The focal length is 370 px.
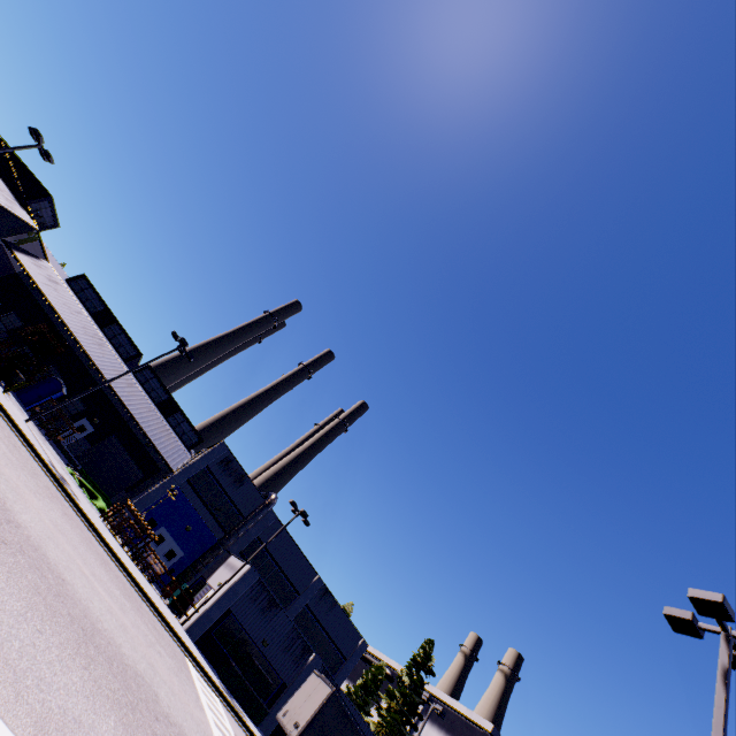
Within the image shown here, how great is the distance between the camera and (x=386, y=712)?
31000mm

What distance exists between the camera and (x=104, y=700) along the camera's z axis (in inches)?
267

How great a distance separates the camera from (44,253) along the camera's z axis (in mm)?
35125

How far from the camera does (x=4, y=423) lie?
16.8 meters

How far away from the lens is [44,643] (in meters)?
6.20

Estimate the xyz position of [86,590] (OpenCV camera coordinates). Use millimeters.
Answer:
(-8130, 6434, 10641)

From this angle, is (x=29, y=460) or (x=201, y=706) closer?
(x=201, y=706)

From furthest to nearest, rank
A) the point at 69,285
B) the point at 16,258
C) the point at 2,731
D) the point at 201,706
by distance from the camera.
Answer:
the point at 69,285, the point at 16,258, the point at 201,706, the point at 2,731

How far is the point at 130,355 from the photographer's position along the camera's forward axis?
4144cm

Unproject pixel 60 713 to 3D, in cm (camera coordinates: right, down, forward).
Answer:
(-437, 491, 523)

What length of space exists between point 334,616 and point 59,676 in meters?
35.5

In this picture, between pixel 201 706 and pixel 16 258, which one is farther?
pixel 16 258

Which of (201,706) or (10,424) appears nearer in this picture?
(201,706)

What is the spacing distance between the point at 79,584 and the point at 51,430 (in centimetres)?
2828

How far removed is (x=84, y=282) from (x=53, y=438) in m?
20.3

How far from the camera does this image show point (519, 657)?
179 ft

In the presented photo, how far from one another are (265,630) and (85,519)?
14399 mm

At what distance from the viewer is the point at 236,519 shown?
33469 millimetres

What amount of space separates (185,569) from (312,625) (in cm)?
1329

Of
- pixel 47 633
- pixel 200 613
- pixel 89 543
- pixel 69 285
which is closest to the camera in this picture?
pixel 47 633

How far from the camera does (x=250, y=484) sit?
34750 mm

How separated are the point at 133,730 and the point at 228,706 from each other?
16759 mm

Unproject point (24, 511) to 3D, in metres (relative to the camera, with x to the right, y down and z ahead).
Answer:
(-9.71, 4.05, 10.41)
